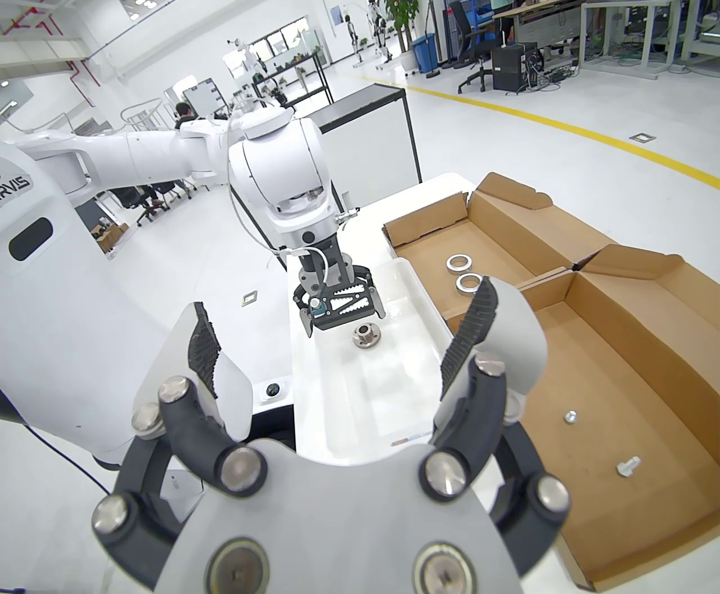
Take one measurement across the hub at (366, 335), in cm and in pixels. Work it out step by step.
Physical size ≈ 5.6 cm
Edge pixels: (352, 338), (380, 333)
Apparent size = √((380 − 352)² + (338 − 333)²) = 28 px
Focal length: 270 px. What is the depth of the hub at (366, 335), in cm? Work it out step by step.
Depth = focal length × physical size ÷ apparent size = 270 × 5.6 ÷ 28 = 54.0 cm
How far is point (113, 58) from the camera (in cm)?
467.3
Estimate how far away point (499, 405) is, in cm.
6.8
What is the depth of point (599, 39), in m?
2.68
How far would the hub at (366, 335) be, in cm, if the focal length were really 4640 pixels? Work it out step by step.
Depth = focal length × physical size ÷ apparent size = 4640 × 5.6 ÷ 28 = 928.0 cm
